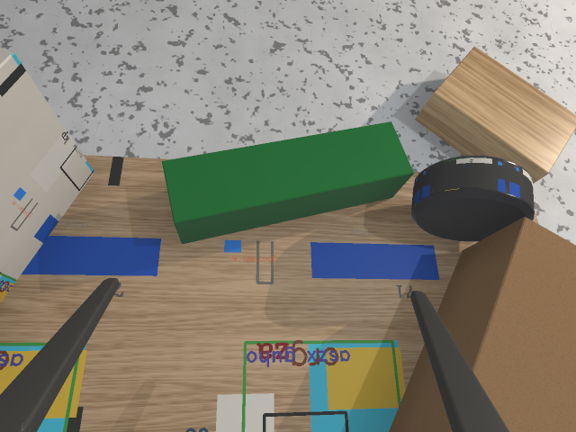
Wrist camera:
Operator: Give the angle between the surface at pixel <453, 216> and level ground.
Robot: 90 deg.
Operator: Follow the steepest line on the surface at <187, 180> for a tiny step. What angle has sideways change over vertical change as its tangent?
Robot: 90 deg.
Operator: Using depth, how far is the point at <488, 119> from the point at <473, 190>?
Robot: 11.4 cm.
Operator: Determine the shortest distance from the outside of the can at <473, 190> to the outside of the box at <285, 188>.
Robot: 0.5 cm.
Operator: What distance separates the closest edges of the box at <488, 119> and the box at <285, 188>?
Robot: 6.0 cm.
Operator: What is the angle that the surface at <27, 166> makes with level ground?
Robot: 90 deg.
